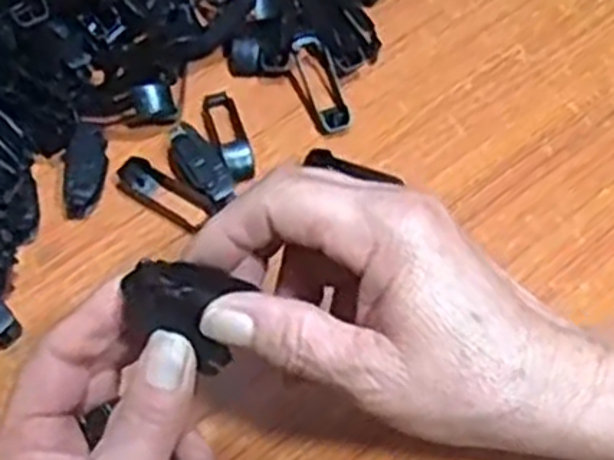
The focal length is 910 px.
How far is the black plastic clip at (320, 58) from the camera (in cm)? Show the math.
Edges: (302, 34), (338, 134)
Actual size ≈ 5.7 cm
Size in pixels = sqrt((338 - 302)^2 + (134 - 34)^2) = 106 px
Depth = focal length * actual size / size in pixels = 910 * 5.7 / 106 = 48.9 cm
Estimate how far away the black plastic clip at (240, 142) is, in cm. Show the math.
Edges: (211, 94), (245, 181)
Actual size ≈ 4.8 cm
Size in pixels = sqrt((245 - 211)^2 + (181 - 94)^2) = 93 px
Depth = focal length * actual size / size in pixels = 910 * 4.8 / 93 = 47.0 cm
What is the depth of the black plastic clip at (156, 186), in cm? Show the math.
Edges: (120, 166), (204, 220)
Actual size ≈ 5.0 cm
Size in pixels = sqrt((204 - 120)^2 + (220 - 166)^2) = 100 px
Depth = focal length * actual size / size in pixels = 910 * 5.0 / 100 = 45.5 cm
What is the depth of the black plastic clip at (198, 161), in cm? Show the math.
Edges: (169, 139), (235, 196)
Actual size ≈ 4.3 cm
Size in pixels = sqrt((235 - 169)^2 + (196 - 139)^2) = 87 px
Depth = focal length * actual size / size in pixels = 910 * 4.3 / 87 = 45.0 cm
